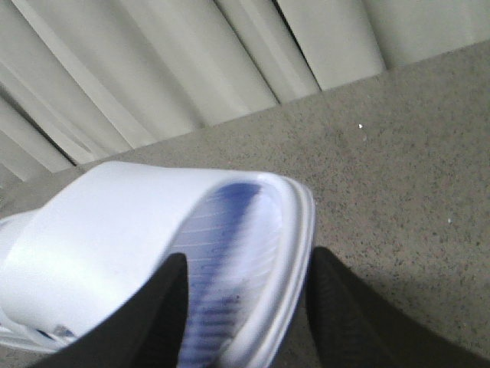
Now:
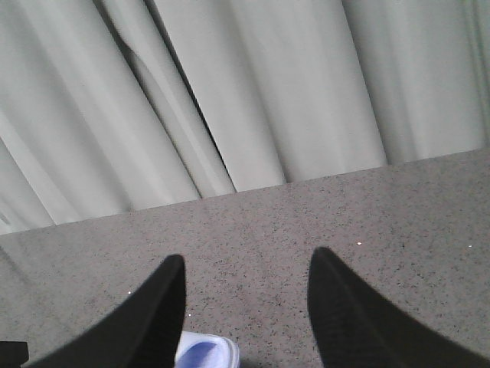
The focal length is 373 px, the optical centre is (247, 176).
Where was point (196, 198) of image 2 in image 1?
[274, 105]
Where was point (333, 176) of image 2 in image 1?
[456, 53]
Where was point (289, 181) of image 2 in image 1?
[390, 67]
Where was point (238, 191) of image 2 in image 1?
[324, 89]
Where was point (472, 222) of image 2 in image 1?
out of view
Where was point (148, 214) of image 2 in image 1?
[222, 128]
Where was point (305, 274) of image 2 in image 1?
[434, 185]
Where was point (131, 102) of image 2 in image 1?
out of view
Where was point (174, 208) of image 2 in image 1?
[250, 120]
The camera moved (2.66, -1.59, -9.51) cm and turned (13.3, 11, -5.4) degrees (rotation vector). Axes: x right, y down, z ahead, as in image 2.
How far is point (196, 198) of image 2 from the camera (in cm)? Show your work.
Match in image 1: (274, 105)
Lens distortion: small
With the camera's turn undone = (274, 105) rotated by (-13.3, -11, 5.4) degrees = (204, 192)
Disparity in x = 204 - 196 = 8 px, too small to triangulate
Depth ≈ 72.2 cm
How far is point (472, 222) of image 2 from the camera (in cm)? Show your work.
Match in image 1: out of view, so can't triangulate
Depth ≈ 43.3 cm
